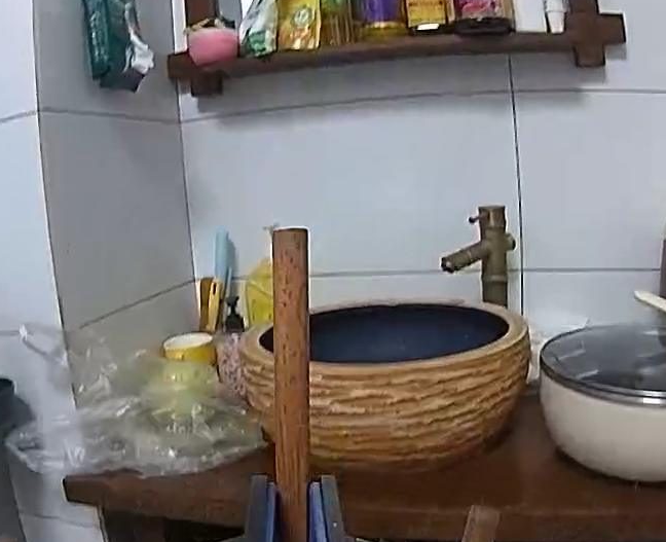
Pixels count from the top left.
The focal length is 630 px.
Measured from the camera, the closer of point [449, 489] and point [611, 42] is point [449, 489].
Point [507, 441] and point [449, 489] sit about 5.8 inches from each other.
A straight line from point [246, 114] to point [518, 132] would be 18.8 inches long.
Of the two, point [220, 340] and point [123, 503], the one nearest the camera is point [123, 503].
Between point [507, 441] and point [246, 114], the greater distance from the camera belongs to point [246, 114].
